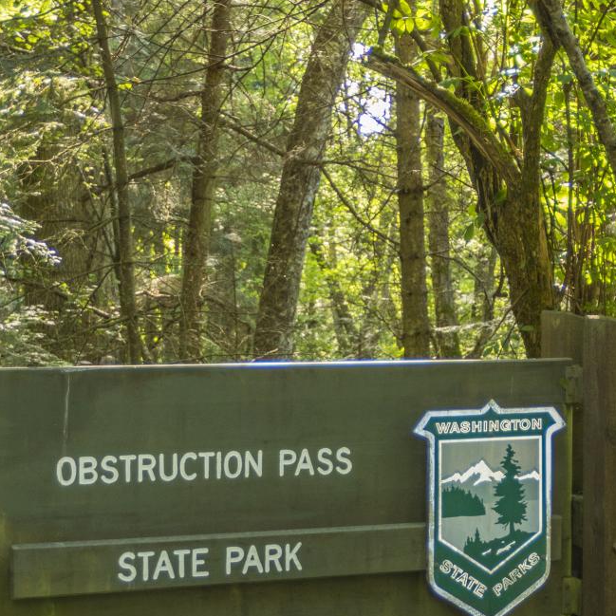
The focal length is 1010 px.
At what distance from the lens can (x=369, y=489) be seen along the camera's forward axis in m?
3.07

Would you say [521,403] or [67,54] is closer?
[521,403]

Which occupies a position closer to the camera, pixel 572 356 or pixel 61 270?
pixel 572 356

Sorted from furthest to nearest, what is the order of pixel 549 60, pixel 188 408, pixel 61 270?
pixel 61 270 > pixel 549 60 > pixel 188 408

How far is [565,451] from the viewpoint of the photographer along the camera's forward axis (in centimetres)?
327

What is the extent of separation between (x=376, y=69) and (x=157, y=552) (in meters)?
2.88

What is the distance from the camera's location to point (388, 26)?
15.5 feet

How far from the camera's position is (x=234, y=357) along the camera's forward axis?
862cm

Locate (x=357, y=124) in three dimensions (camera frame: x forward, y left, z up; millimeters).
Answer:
(8876, -436, 1617)

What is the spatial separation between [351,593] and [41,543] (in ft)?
3.02

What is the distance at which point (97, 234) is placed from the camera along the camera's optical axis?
1016 centimetres

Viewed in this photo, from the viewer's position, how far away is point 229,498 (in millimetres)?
2917

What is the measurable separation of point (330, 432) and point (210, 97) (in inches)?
262

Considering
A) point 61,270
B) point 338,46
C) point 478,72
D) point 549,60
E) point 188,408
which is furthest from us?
point 61,270

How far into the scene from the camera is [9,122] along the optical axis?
30.6 feet

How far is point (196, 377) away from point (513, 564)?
3.80 ft

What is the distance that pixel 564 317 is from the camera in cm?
343

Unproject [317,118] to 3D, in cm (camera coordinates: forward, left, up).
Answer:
(915, -9, 173)

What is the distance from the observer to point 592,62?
4923 mm

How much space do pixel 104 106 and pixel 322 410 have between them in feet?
21.5

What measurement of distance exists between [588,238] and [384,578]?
2.14m

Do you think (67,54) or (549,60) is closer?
(549,60)

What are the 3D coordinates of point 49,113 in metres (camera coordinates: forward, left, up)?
(8.66, 2.23, 1.68)
